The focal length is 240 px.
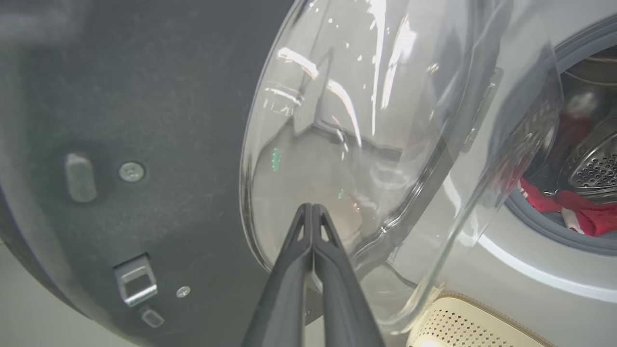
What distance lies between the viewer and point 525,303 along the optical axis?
0.410 m

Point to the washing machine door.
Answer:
(145,121)

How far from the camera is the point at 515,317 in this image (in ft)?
1.416

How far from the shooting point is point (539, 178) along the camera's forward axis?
38.1 cm

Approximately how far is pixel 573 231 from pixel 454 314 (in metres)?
0.238

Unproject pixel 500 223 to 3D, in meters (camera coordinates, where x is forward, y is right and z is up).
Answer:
(0.399, 0.330, -0.066)

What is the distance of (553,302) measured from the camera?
1.246 feet

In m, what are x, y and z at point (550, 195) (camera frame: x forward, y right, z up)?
(0.372, 0.396, -0.016)

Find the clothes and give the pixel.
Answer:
(593, 217)

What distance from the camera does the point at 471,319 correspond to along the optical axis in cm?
43.7

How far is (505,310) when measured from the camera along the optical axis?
438mm

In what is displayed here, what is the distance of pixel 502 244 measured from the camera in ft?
1.330

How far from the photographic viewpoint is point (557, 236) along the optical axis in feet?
1.162

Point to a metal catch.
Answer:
(136,279)
